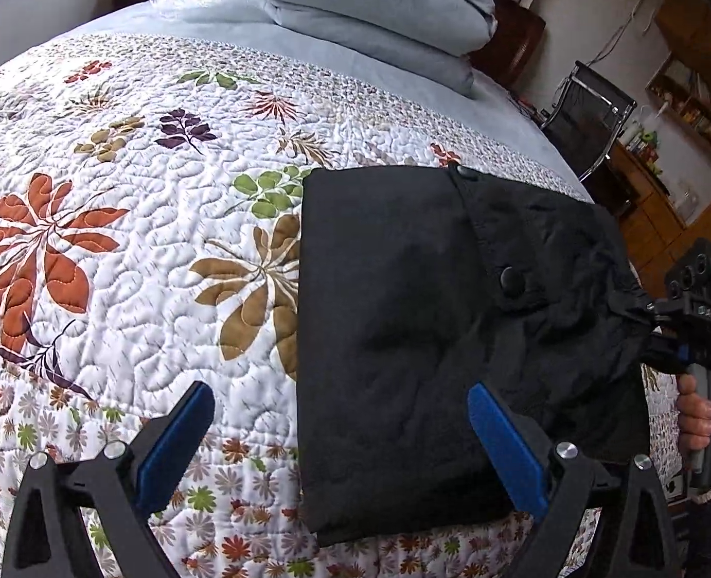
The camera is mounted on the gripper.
Please estimate how far point (x=416, y=356) lies from the bed at (x=81, y=280). No need to be exact.
That's roughly 0.20 m.
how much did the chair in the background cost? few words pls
Can't tell from the photo.
Judging by depth only, is point (x=561, y=326) nearer to the viewer than point (x=275, y=511)? (yes/no)
No
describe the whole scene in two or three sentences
A folded black garment with a dark round button lies on a white quilt with a colorful leaf pattern. Gripper fingers with blue pads are at the bottom of the view, and a hand holding another device is at the right edge. Light-colored pillows are at the top, with a dark chair and wooden furniture in the background.
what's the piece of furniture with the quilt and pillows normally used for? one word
Sleeping
